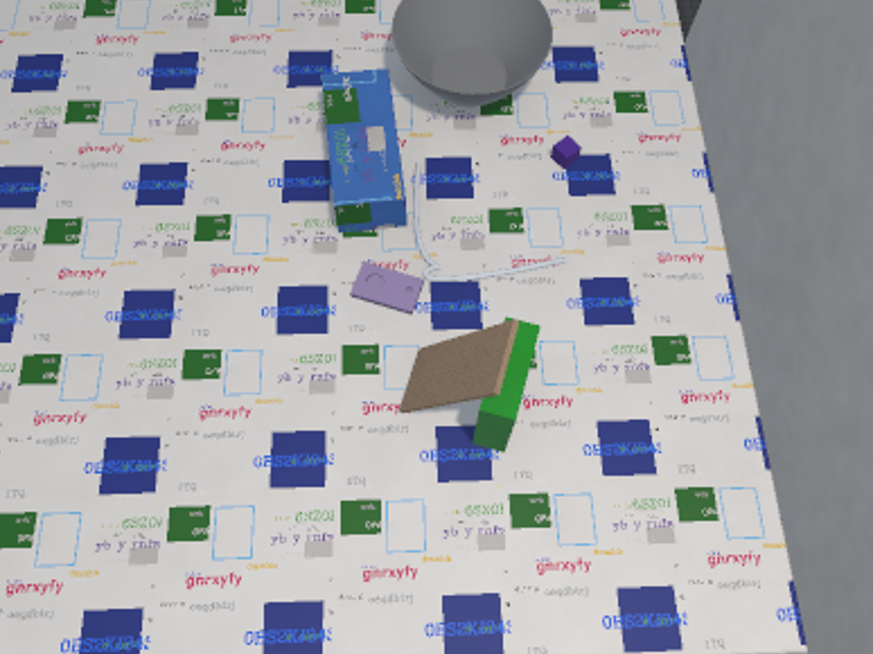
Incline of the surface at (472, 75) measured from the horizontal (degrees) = 0 degrees
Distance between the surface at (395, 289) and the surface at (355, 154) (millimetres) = 143 mm
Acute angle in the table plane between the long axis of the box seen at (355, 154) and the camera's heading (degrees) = 9 degrees
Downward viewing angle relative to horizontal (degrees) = 65 degrees
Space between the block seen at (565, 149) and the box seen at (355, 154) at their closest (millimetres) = 165 mm
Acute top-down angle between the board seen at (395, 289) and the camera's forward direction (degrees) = 73 degrees
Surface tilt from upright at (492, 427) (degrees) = 0 degrees
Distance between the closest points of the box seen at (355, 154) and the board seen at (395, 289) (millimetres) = 40 mm
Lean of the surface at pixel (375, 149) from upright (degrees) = 90 degrees
